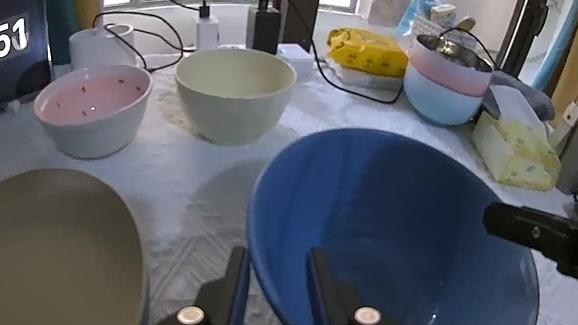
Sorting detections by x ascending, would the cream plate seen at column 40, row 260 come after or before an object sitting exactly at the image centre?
before
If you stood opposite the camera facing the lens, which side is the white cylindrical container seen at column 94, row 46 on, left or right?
right
